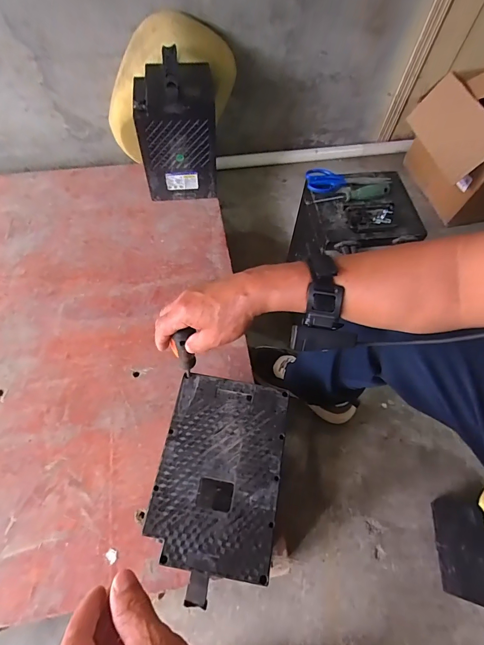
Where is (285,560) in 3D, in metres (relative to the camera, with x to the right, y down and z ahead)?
(0.074, 0.403, 0.607)

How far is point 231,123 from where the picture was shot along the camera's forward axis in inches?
42.60

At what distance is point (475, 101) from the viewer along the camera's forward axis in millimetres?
1051

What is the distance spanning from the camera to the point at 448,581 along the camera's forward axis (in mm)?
669

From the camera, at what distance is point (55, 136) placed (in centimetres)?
101.2

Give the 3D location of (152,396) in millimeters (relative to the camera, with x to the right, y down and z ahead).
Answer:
(-181, 149, 723)

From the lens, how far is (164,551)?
0.47 m

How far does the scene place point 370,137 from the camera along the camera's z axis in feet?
4.00

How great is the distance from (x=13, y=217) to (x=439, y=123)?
49.71 inches

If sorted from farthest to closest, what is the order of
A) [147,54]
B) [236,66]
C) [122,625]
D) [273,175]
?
[273,175], [236,66], [147,54], [122,625]

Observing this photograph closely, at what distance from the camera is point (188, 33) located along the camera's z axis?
80.4cm

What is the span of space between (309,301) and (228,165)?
37.01 inches

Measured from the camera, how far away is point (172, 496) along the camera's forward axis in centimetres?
50.2

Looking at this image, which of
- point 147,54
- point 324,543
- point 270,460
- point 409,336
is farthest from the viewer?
point 147,54

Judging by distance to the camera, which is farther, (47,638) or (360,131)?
(360,131)

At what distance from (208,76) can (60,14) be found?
331 mm

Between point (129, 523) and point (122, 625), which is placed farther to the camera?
point (129, 523)

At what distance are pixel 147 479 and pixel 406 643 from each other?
556mm

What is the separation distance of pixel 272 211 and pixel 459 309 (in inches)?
34.54

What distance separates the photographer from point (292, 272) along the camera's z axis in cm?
38.0

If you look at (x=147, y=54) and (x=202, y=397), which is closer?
(x=202, y=397)

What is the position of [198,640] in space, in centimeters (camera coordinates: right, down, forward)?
(-7.7, 55.7, 62.7)

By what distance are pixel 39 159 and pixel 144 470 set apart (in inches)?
37.75
